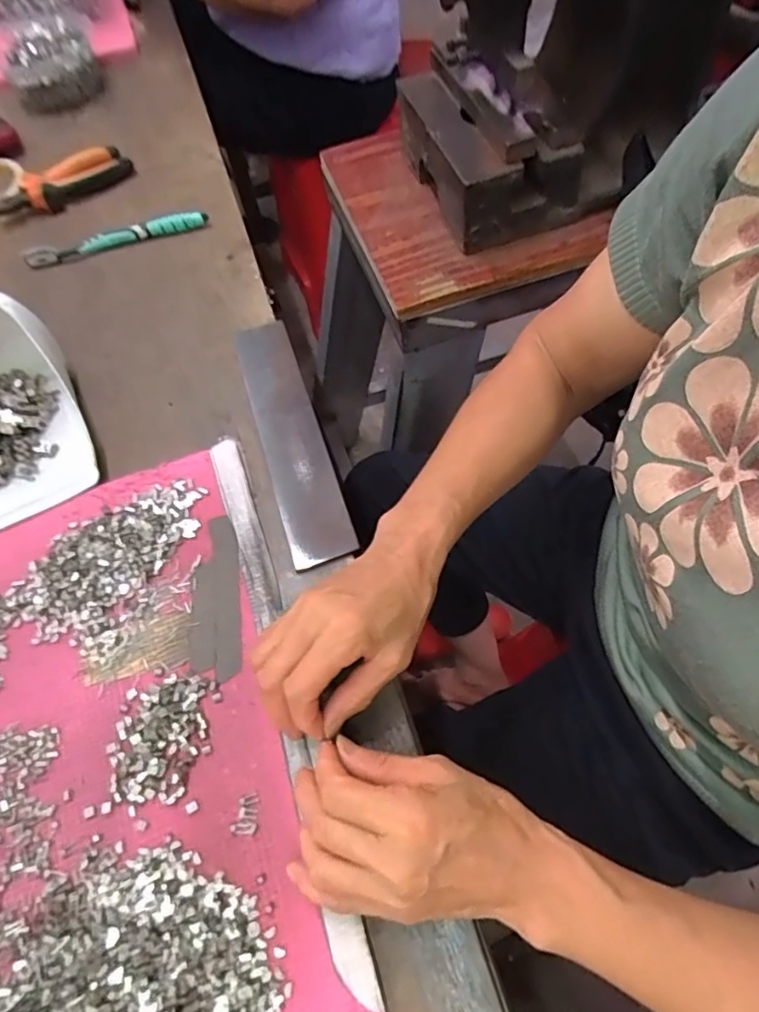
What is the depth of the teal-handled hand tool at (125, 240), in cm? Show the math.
Opposite edges: (24, 261), (207, 217)
Physical size across the view ~ 19.7 cm
Apparent size = sqrt((207 - 24)**2 + (261 - 217)**2) = 188 px
Focal length ~ 570 px
Distance = focal length * physical size / apparent size = 570 * 19.7 / 188 = 59.7 cm
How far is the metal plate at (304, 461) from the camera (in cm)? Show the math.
Opposite edges: (264, 324), (328, 563)
Physical size across the view ~ 20.6 cm
Apparent size = sqrt((328 - 264)**2 + (563 - 324)**2) = 247 px
Distance = focal length * physical size / apparent size = 570 * 20.6 / 247 = 47.5 cm
